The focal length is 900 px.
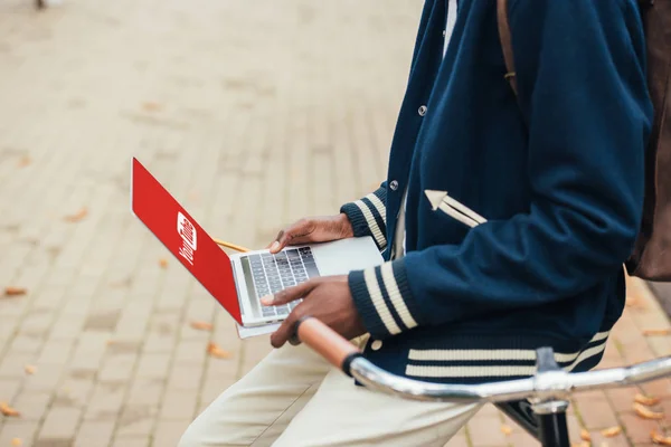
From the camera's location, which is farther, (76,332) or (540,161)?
(76,332)

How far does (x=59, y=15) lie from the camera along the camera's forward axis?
9664 millimetres

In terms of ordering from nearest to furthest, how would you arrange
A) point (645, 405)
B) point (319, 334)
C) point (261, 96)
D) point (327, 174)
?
point (319, 334), point (645, 405), point (327, 174), point (261, 96)

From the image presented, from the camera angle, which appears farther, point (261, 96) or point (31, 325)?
point (261, 96)

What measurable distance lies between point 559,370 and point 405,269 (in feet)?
1.21

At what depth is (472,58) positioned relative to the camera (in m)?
1.66

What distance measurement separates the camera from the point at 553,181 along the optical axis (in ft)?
5.17

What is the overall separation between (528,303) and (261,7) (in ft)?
29.0

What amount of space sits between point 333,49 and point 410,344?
7.06m

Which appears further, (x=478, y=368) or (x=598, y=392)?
(x=598, y=392)

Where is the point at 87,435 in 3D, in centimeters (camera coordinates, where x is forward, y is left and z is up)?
(378, 103, -88)

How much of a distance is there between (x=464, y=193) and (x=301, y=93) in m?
5.80

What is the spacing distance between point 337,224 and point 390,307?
621 millimetres

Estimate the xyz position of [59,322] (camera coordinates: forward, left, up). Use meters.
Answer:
(4.52, 1.38, -0.49)

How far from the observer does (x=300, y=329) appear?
1570mm

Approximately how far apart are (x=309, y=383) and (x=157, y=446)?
5.61 feet

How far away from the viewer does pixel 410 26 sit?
940 cm

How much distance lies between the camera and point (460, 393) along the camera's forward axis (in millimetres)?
1471

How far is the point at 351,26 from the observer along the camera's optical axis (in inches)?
369

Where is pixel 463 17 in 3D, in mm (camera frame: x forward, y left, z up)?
(1685, -238, 384)

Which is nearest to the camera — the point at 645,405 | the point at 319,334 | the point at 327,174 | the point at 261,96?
the point at 319,334

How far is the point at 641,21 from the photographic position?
63.6 inches

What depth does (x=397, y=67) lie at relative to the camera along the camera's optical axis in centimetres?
805
